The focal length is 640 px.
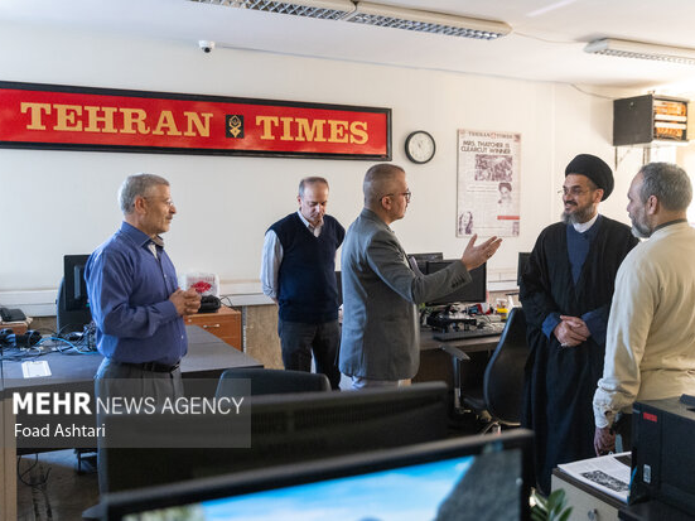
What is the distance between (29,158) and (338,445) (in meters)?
4.47

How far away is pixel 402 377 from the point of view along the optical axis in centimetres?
253

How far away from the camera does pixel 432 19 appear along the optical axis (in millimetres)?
4242

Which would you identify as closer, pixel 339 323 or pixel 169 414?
pixel 169 414

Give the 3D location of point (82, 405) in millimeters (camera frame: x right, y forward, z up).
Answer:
(-1110, 2692, -608)

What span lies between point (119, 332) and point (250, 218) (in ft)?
10.3

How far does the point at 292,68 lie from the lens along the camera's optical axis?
543cm

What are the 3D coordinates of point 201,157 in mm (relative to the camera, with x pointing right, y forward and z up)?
(-1183, 5173, 837)

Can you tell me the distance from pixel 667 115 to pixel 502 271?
2385 mm

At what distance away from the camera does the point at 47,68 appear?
15.3ft

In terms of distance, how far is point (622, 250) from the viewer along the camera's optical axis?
2582 mm

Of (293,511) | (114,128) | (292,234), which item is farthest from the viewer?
(114,128)

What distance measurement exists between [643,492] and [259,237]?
4209mm

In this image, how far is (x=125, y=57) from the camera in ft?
16.0

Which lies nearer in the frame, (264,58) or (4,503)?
(4,503)

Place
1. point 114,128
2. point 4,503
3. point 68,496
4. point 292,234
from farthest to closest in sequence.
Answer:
point 114,128, point 292,234, point 68,496, point 4,503

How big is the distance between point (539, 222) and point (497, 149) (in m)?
0.91

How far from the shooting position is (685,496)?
1.40m

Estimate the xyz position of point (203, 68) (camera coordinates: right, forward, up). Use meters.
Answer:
(-1.15, 5.12, 1.54)

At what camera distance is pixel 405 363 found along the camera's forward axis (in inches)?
99.9

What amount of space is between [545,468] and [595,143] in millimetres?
4991

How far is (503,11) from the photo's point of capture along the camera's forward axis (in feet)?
14.0

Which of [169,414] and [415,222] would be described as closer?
[169,414]
